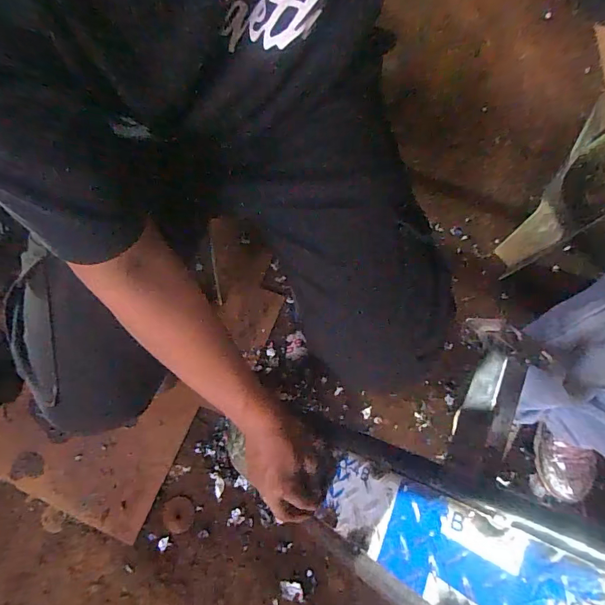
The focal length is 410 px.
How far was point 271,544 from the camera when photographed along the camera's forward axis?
2.663 feet

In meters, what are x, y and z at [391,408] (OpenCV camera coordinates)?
(0.194, 0.237, 0.915)

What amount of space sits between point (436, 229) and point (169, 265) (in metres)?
0.865

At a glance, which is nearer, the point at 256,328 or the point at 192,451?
the point at 192,451

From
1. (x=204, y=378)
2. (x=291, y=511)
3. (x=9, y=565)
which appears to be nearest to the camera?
(x=204, y=378)

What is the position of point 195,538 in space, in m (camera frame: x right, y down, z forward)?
(-0.217, 0.480, 0.815)

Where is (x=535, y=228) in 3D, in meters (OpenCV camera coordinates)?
(0.508, -0.160, 0.929)

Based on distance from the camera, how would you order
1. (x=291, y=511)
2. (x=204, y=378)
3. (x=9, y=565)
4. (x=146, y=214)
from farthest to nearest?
1. (x=9, y=565)
2. (x=291, y=511)
3. (x=204, y=378)
4. (x=146, y=214)

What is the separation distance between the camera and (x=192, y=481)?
850mm

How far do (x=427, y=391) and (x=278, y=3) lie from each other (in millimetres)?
825

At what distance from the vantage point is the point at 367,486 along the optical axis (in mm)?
499

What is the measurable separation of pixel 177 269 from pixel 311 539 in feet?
2.223

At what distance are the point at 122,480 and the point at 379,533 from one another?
0.623 meters

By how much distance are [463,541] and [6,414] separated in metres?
0.952

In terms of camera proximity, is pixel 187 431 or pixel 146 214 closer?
pixel 146 214

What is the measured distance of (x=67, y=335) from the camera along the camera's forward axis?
0.440 meters

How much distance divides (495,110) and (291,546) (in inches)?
47.34

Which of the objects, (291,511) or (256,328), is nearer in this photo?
(291,511)

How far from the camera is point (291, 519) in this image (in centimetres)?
51.8

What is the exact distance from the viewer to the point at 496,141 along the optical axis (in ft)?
3.765

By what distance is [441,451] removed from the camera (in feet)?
2.839

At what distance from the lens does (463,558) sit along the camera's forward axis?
37.9cm

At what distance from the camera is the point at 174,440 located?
0.861m
